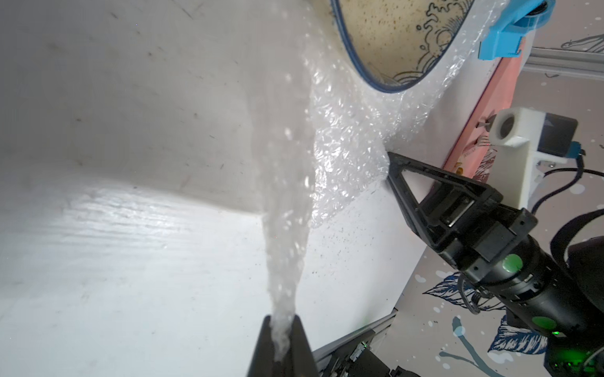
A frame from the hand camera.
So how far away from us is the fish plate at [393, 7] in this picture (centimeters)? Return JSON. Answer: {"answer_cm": 15.3}
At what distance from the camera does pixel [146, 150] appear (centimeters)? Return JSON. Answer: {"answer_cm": 9.9}
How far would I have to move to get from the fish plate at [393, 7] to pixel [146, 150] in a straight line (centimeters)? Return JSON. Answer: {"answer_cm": 15.1}
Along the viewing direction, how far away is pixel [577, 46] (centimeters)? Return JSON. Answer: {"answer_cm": 68.5}
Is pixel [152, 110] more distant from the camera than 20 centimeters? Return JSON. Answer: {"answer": false}
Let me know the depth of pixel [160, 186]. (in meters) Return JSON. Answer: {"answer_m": 0.109}
